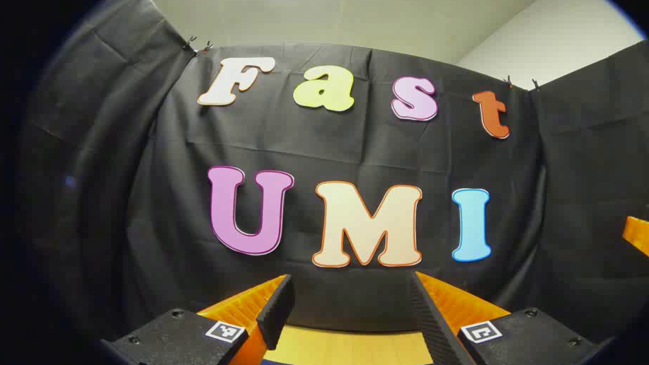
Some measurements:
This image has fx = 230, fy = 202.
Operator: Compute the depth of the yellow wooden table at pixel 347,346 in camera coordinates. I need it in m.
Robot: 0.563 meters
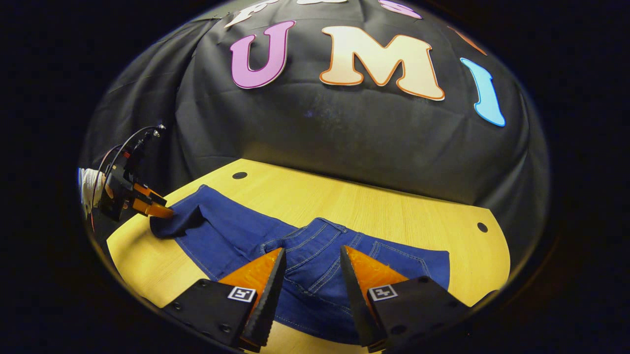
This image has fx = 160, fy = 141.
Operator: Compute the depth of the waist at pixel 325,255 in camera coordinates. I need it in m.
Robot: 0.232 meters
